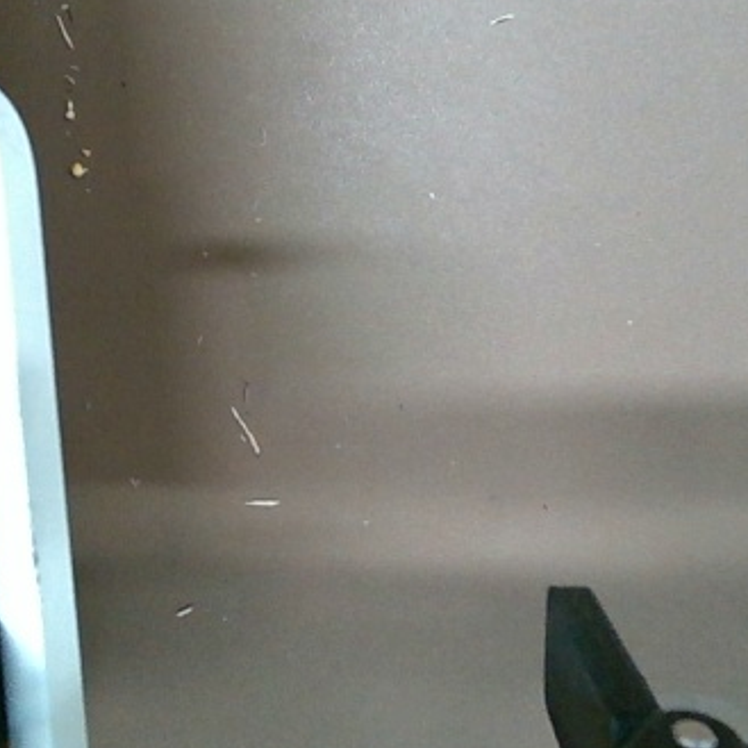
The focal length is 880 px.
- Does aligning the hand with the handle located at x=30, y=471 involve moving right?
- no
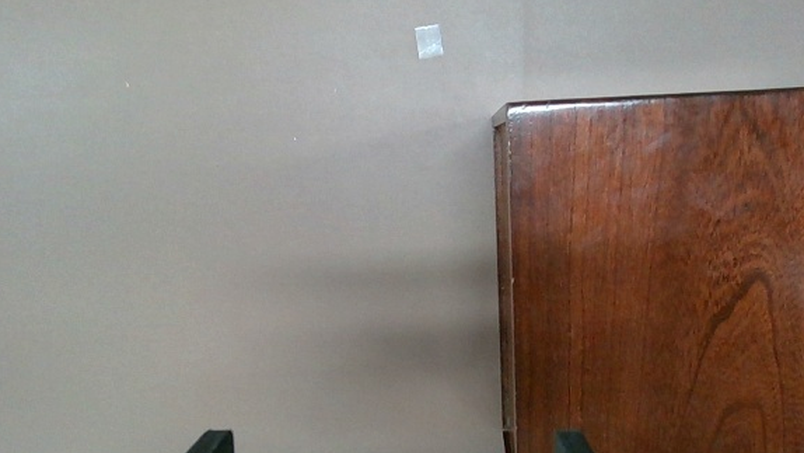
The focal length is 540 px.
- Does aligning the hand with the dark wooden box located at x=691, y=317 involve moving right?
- yes
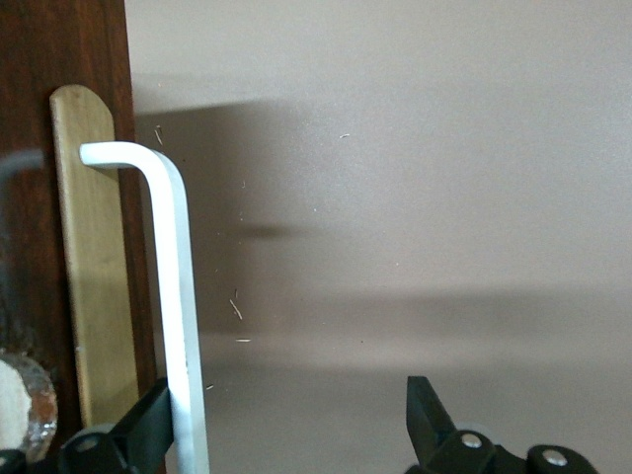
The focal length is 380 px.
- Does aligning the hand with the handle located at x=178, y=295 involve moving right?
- no
